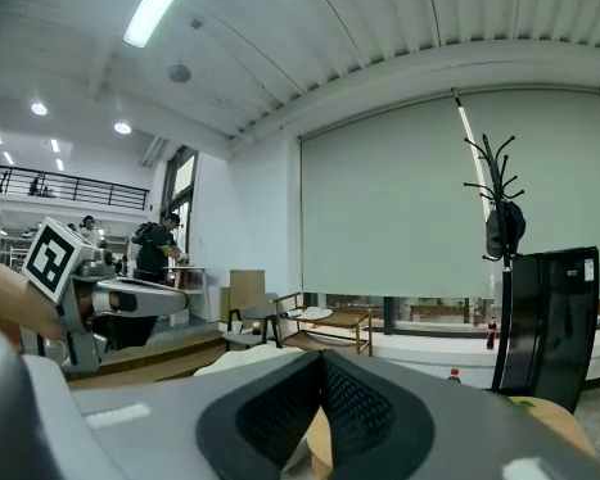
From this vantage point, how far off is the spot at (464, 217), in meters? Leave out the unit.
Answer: 1.16
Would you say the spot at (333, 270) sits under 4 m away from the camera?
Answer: yep
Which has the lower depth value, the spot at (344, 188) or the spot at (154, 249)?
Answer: spot at (344, 188)
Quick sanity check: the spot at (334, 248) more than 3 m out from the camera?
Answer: nope
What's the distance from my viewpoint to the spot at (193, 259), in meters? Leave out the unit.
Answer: 3.23
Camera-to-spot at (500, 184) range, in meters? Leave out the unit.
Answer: 0.69
